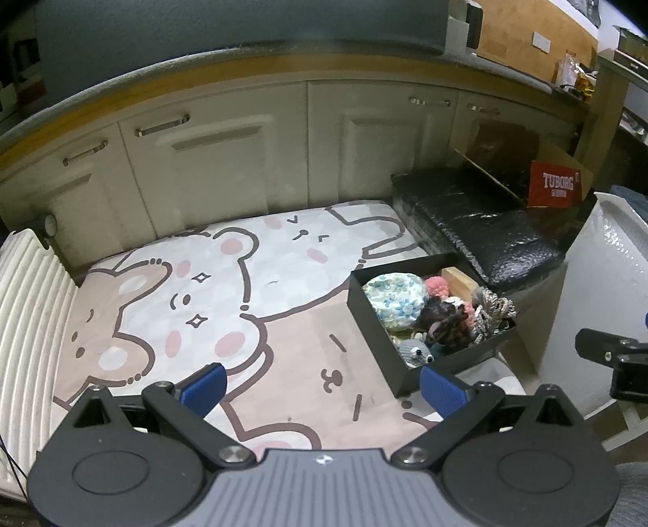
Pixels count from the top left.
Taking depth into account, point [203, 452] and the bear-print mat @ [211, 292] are 46.4 centimetres apart.
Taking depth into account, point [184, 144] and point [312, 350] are 43.0 centimetres apart.
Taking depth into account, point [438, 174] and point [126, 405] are 70.6 centimetres apart.
